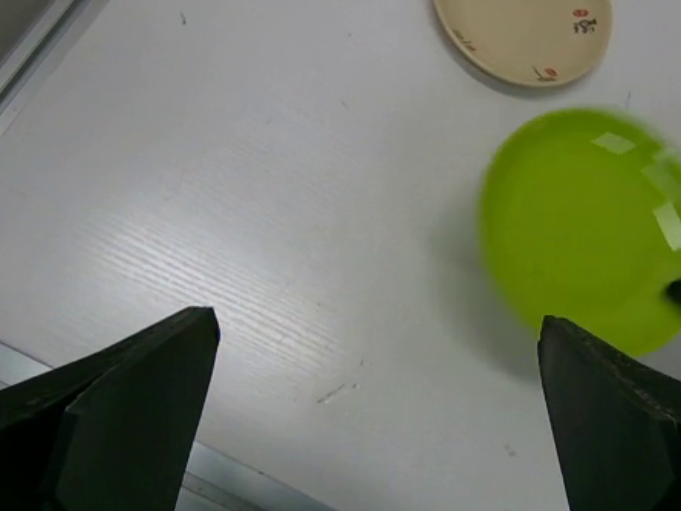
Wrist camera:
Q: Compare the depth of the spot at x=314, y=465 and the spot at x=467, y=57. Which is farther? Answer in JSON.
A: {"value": "spot at x=467, y=57"}
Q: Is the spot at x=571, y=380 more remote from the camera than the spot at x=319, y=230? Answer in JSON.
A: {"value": false}
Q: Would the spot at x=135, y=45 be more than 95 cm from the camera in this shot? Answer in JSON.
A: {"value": false}
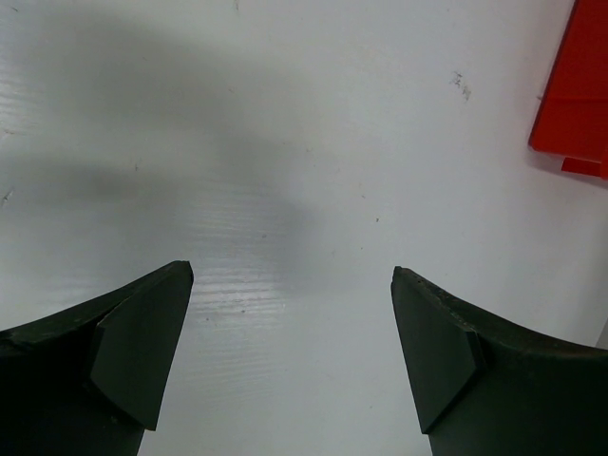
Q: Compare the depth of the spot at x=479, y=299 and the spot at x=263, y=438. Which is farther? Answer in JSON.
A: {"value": "spot at x=479, y=299"}
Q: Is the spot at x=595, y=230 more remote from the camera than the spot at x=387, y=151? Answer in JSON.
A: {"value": true}
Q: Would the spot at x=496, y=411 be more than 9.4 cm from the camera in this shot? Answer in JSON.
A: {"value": false}
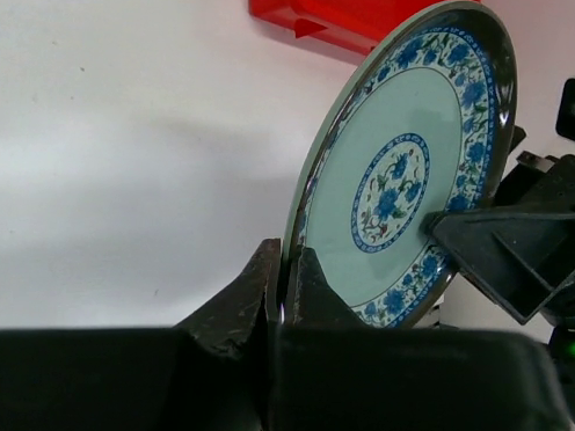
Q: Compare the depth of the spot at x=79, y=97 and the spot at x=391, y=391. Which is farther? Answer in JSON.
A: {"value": "spot at x=79, y=97"}
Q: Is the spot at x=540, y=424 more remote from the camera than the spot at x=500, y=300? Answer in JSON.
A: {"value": false}
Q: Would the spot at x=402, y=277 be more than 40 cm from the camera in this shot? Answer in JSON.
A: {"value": false}
